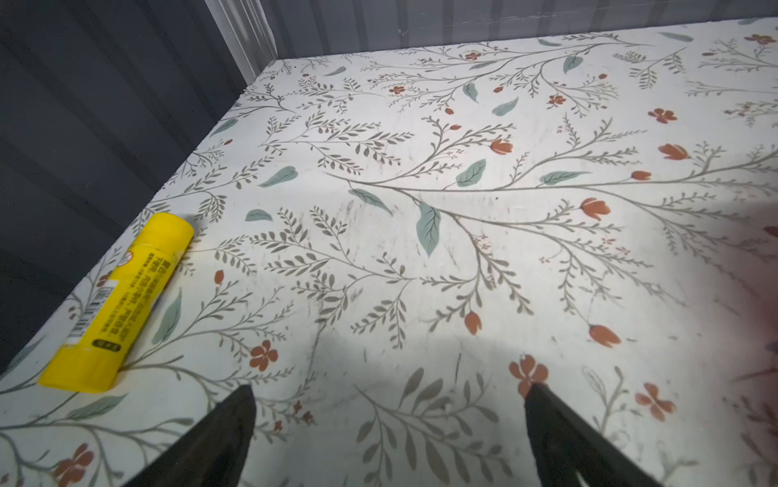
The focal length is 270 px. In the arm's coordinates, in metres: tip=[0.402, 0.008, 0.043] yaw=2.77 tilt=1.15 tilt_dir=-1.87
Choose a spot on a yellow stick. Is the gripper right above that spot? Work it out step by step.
Yellow stick: pixel (122, 303)
Where the gripper would land: (397, 416)
Gap right in the picture ~ -0.144 m
Gap up in the picture ~ 0.050 m
Picture right, in the arm's axes = (cos(yaw), sin(yaw)) = (cos(2.77), sin(2.77)) = (-0.932, 0.363)
Picture up, in the arm's axes = (-sin(yaw), cos(yaw)) = (-0.363, -0.932)
Move = gap right * picture right + gap up * picture up = -0.144 * (-0.932, 0.363) + 0.050 * (-0.363, -0.932) = (0.116, -0.099) m
New position = tip + move = (0.402, 0.008) + (0.116, -0.099) = (0.518, -0.091) m
Length of the move = sqrt(0.116**2 + (-0.099)**2) = 0.153 m
Lined up (within 0.02 m)? 0.153 >= 0.02, so no
